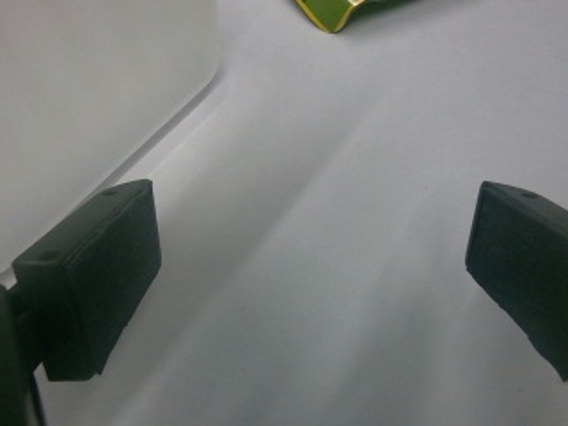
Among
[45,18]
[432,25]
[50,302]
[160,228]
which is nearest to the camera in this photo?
[50,302]

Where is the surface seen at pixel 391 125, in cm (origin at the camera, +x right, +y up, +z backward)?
(4.1, 3.4, -14.8)

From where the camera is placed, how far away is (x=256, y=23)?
180 millimetres

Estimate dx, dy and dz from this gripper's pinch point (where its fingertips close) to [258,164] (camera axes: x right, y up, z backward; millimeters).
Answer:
(-16, 13, -34)

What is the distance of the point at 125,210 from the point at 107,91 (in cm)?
5.2

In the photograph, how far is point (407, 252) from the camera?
122mm

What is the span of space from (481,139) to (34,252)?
144 mm

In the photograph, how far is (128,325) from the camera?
114 mm

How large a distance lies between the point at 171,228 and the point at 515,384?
0.368 ft

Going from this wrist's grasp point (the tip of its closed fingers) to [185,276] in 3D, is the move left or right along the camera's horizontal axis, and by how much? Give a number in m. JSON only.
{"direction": "left", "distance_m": 0.037}

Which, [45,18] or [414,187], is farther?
[414,187]

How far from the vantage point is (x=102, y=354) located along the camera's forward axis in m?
0.072

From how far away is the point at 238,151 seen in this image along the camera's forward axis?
14.4 cm

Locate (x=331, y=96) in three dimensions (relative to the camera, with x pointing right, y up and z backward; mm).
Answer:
(19, 47, -156)

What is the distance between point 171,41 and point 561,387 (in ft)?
0.504

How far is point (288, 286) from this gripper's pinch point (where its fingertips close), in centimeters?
3.0

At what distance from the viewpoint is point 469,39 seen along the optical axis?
0.170 metres

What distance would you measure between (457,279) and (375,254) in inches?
1.01

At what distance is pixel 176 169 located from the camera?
0.141 metres

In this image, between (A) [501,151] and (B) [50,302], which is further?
(A) [501,151]

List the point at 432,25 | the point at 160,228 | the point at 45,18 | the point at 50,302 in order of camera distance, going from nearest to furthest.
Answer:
1. the point at 50,302
2. the point at 45,18
3. the point at 160,228
4. the point at 432,25

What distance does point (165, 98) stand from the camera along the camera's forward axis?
0.451 feet

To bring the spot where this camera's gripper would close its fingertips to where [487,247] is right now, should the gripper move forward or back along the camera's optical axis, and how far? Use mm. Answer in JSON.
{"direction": "back", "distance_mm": 19}

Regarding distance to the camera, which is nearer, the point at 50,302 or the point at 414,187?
the point at 50,302

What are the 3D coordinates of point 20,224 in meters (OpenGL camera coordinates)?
(-0.077, -0.003, -0.114)

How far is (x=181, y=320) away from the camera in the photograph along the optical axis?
115 mm

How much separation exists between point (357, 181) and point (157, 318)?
0.261 feet
